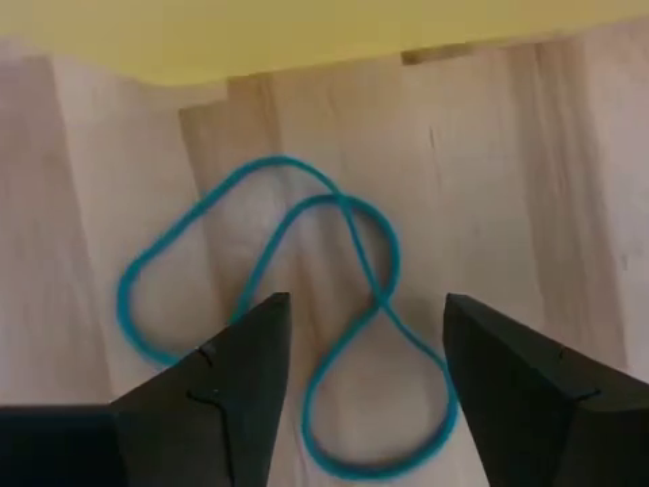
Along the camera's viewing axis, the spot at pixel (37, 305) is 11.5 cm out.
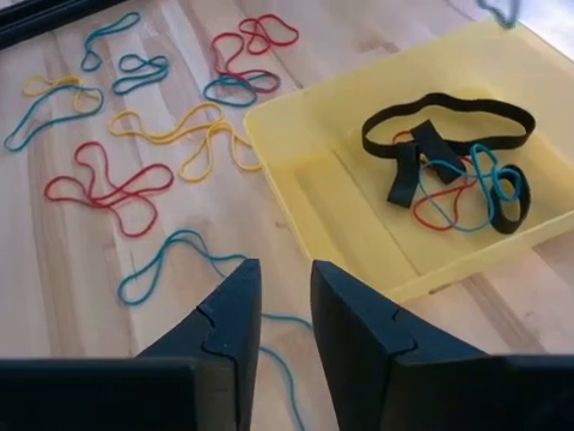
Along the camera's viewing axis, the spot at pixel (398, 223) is 33.0 cm out.
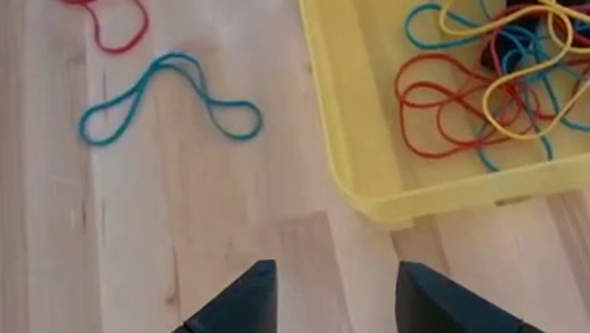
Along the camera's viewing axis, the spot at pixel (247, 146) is 29.7 cm out.
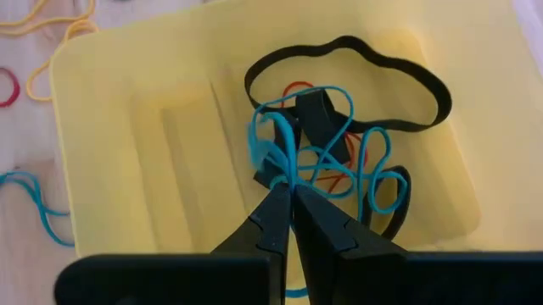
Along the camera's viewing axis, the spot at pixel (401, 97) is 20.8 cm out.
